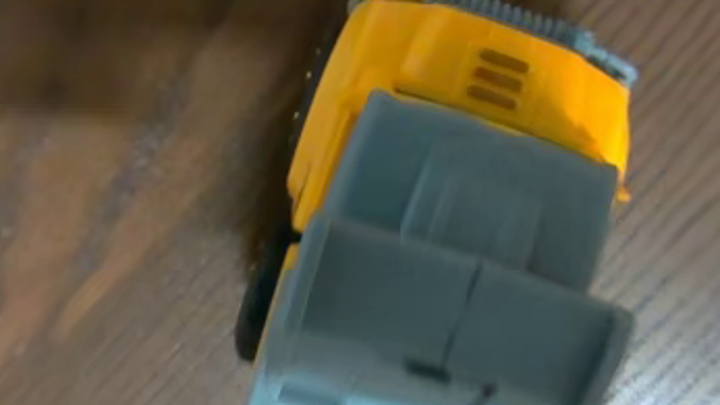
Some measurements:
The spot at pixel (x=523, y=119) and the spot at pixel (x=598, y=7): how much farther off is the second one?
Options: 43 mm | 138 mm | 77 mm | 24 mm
43 mm

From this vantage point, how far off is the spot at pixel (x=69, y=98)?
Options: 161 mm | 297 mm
161 mm

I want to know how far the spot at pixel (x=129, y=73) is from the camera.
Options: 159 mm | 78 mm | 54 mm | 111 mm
159 mm

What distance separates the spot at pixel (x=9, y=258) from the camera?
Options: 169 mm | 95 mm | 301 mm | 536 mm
169 mm

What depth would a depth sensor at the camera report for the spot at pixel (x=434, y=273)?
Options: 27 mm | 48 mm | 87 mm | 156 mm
87 mm

